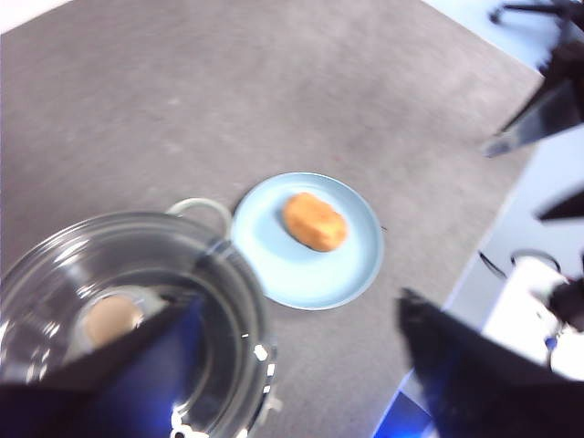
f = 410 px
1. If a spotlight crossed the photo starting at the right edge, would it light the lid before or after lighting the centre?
after
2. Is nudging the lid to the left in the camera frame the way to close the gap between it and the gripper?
no
